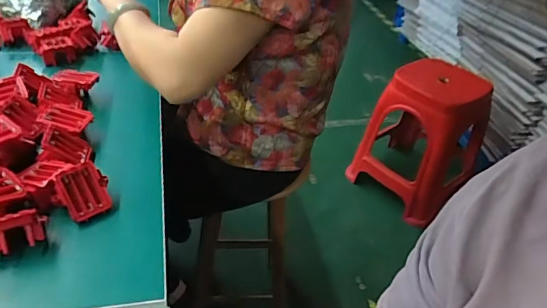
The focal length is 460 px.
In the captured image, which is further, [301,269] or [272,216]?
[301,269]

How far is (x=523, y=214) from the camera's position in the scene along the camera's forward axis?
22.6cm

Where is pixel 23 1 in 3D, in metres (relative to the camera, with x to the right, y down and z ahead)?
(-0.537, -0.327, 0.981)

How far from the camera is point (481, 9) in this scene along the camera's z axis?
1.823 m

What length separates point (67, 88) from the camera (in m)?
0.738

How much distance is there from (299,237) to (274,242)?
0.523 metres

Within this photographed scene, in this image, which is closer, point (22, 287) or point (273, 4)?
point (22, 287)

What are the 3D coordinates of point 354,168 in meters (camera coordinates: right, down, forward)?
(0.330, 0.060, 1.869)

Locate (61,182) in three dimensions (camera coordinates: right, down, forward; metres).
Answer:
(-0.256, 0.034, 0.552)

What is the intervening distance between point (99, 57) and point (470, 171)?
1493 mm

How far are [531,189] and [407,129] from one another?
6.277ft

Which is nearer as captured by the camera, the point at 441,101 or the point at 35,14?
the point at 35,14

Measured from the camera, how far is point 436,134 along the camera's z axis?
156.0cm

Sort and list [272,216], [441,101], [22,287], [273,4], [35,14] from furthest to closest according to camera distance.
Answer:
[441,101] > [272,216] > [35,14] > [273,4] > [22,287]

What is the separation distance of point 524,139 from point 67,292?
1.743 metres

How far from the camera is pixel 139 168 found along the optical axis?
0.662m

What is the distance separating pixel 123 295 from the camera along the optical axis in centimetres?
51.5

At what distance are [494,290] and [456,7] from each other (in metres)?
2.225

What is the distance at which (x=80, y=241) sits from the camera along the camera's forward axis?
543 millimetres

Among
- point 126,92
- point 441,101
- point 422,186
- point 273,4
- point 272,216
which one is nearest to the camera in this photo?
point 273,4

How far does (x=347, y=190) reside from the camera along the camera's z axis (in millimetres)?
1870

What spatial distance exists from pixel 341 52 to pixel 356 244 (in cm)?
102.1

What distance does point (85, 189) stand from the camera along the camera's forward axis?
562 mm
